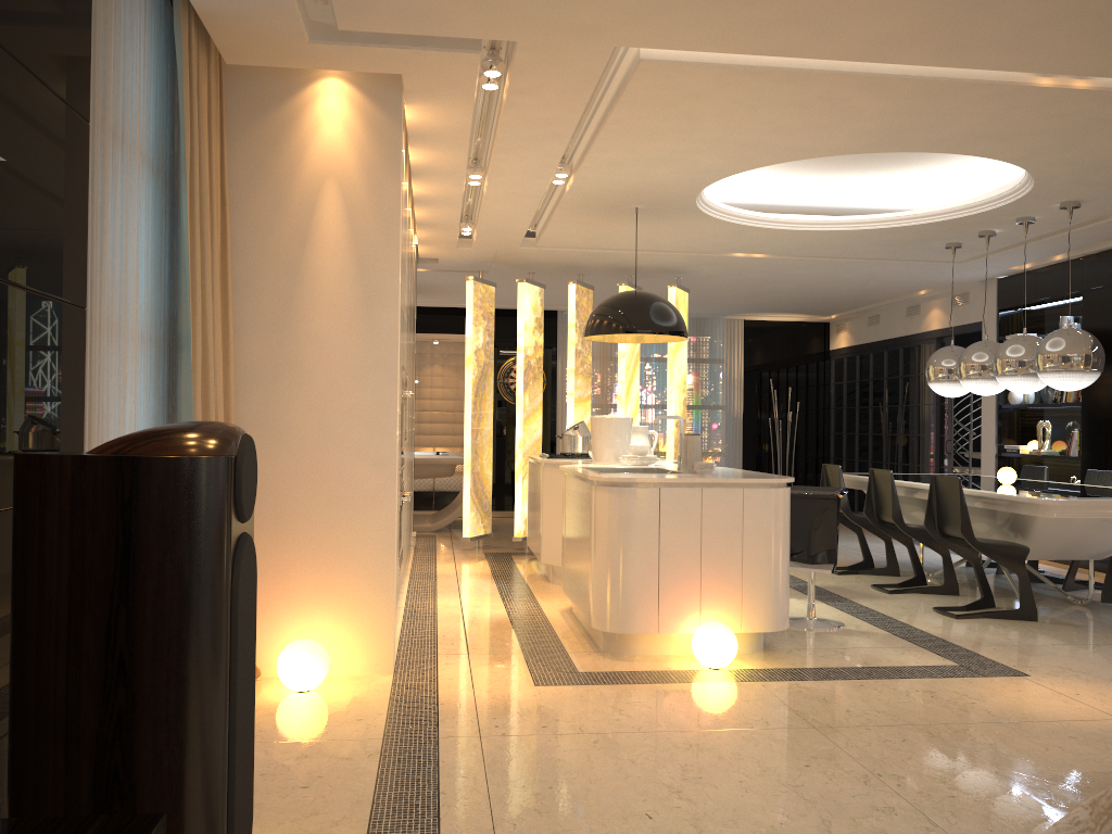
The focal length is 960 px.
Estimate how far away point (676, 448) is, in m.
5.293
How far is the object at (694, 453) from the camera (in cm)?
512.2
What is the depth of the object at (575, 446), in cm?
761.9
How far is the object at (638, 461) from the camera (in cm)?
616.6
